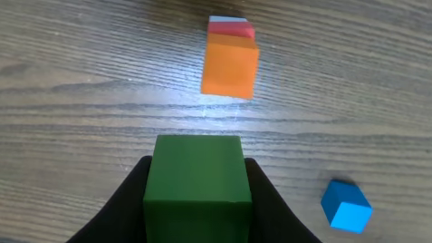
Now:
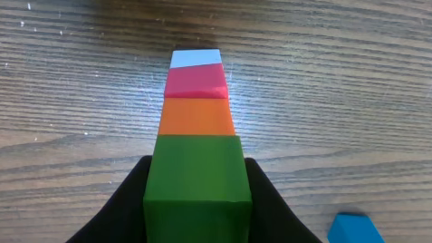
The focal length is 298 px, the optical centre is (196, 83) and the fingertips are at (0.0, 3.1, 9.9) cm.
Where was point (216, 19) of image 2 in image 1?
out of view
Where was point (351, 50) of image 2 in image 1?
[351, 30]
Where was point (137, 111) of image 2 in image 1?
[174, 64]
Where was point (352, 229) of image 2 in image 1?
[343, 197]
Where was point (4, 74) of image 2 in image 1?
[77, 22]
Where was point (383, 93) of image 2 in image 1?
[375, 71]
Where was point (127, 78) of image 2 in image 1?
[171, 35]
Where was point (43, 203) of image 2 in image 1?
[82, 140]
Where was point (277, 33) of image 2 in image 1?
[292, 9]
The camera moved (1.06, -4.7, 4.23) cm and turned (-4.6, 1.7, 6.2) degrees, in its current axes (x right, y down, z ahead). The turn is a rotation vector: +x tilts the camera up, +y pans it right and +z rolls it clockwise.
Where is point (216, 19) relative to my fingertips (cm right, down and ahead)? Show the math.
In image 1: out of view, so can't triangulate
Depth ≈ 15.9 cm
Right of the camera = (x - centre x) * depth / focal length = (216 - 196) * 15.9 / 298 = 1.1 cm
Down from the camera = (y - centre y) * depth / focal length = (19 - 83) * 15.9 / 298 = -3.4 cm
Offset = (right, down, depth) - fingertips = (1.1, -3.4, 15.9) - (0.0, 3.1, 9.9) = (1.1, -6.5, 6.0) cm
Between the fingers? no
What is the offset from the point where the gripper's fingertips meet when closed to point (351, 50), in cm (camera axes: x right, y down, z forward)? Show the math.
In image 1: (351, 30)
Lens distortion: small
Without the rotation = (351, 30) rotated by (4.6, -1.7, -6.2) degrees = (335, -10)
Disparity in y = -10 - 50 = -60 px
Pixels from centre = -10 - 83 = -93 px
Depth = (focal length * move down - pixels from centre * move ahead) / disparity = (298 * (-4.7) - (-93) * 4.23) / (-60) = (-1400.6 - (-393.39)) / (-60) = -1007.21 / (-60) = 16.8 cm
Right of the camera ≈ 8.9 cm
Down from the camera ≈ -1.9 cm
Offset = (right, down, depth) - fingertips = (8.9, -1.9, 16.8) - (0.0, 3.1, 9.9) = (8.9, -5.0, 6.9) cm
Between the fingers? no
